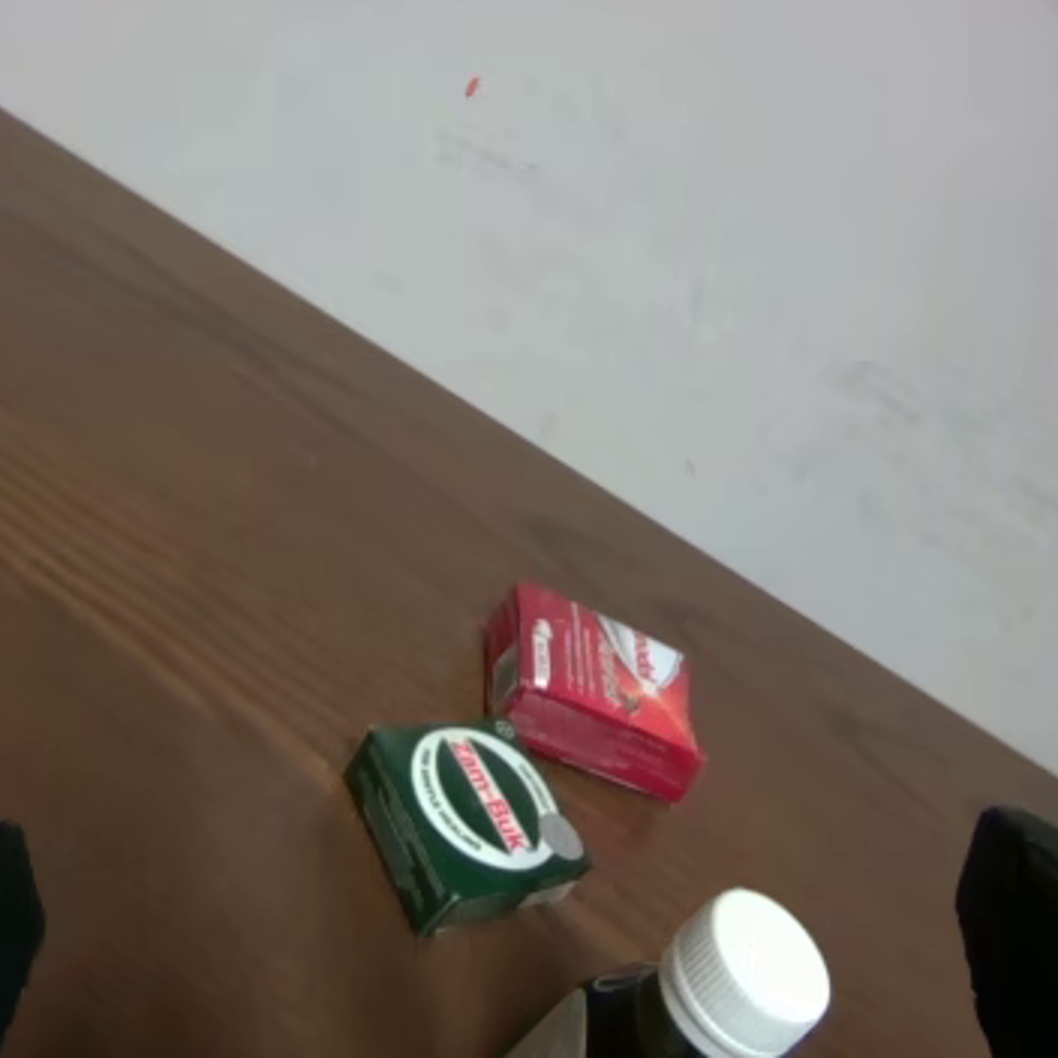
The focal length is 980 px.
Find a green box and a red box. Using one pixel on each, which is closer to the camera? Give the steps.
Green box: at (479, 843), depth ≈ 30.1 cm
Red box: at (584, 677), depth ≈ 38.5 cm
Comparison: 30.1 < 38.5
Closer: green box
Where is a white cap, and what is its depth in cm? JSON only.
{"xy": [746, 978], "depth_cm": 19.1}
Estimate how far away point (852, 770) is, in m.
0.508
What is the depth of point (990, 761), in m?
0.598
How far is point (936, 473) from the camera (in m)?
0.579
